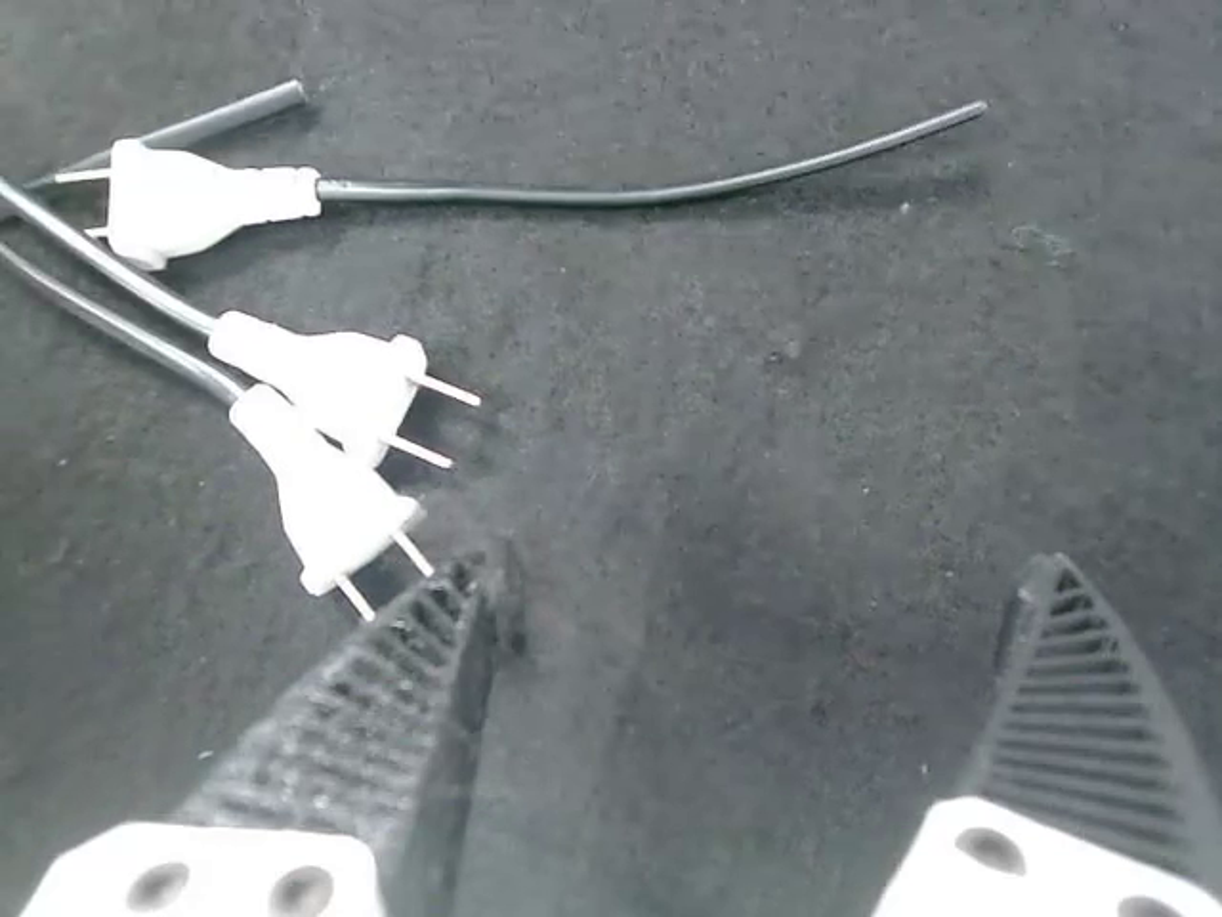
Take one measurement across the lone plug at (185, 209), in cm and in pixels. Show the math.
Actual size ≈ 2.0 cm
Edge pixels: (178, 256), (194, 156)
Apparent size = √((194 − 178)² + (256 − 156)²) = 101 px
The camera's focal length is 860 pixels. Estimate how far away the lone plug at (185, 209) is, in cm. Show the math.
Distance = focal length × actual size / apparent size = 860 × 2.0 / 101 = 17.0 cm
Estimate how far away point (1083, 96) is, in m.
0.171
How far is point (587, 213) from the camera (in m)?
0.173
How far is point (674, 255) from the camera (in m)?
0.170
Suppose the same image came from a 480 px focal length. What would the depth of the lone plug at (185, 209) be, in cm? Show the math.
Distance = focal length × actual size / apparent size = 480 × 2.0 / 101 = 9.5 cm
